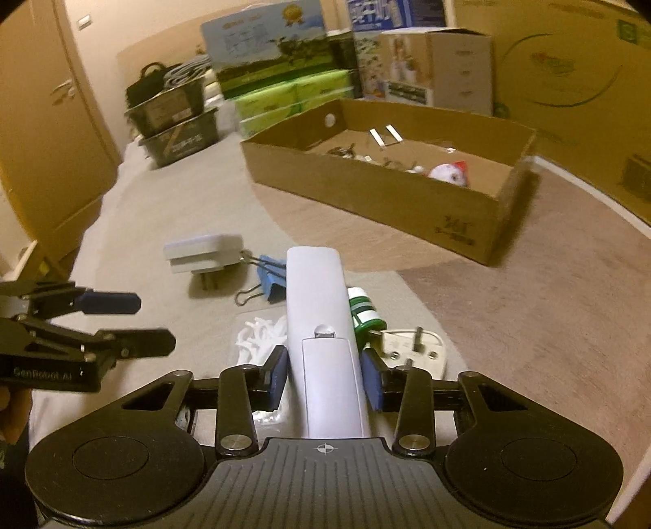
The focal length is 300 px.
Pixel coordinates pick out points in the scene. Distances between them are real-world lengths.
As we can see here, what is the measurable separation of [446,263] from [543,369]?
0.399ft

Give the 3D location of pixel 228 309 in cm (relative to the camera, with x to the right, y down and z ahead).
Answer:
(-8.5, 2.4, 25.6)

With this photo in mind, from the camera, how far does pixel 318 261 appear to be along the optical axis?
171mm

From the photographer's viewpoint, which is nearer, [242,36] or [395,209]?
[395,209]

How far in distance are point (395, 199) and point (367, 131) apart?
285mm

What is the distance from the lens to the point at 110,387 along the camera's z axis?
0.21 m

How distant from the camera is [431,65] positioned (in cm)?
32.1

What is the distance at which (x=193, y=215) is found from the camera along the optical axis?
0.39 m

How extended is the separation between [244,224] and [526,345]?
0.31m

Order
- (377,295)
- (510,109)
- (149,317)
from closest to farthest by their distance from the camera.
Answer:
(377,295), (149,317), (510,109)

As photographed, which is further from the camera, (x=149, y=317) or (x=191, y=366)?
(x=149, y=317)

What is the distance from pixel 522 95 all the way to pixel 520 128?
0.11m

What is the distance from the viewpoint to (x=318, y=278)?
0.532 feet

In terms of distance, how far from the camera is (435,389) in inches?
3.33

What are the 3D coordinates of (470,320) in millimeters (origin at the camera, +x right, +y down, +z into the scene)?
(107, 29, 205)

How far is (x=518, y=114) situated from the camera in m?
0.35

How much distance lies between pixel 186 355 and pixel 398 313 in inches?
6.85

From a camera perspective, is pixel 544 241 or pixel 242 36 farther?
pixel 242 36

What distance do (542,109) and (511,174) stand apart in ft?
0.81

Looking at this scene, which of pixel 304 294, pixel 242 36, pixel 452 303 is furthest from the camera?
pixel 242 36

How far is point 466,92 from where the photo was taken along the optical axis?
14.21 inches

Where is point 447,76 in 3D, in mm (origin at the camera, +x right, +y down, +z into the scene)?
(174, -292, 336)

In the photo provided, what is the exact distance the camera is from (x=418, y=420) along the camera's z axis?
6.5 centimetres
